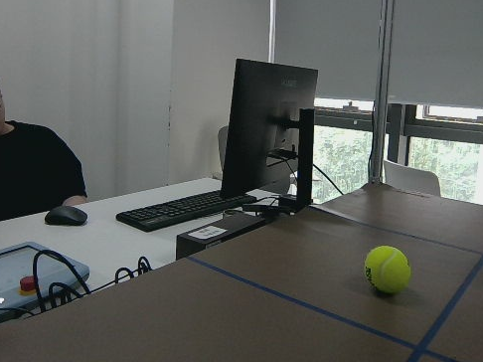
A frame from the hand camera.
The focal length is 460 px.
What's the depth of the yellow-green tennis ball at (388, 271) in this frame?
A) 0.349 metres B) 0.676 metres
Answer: B
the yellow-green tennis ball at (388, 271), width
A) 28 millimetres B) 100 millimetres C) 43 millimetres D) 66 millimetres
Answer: D
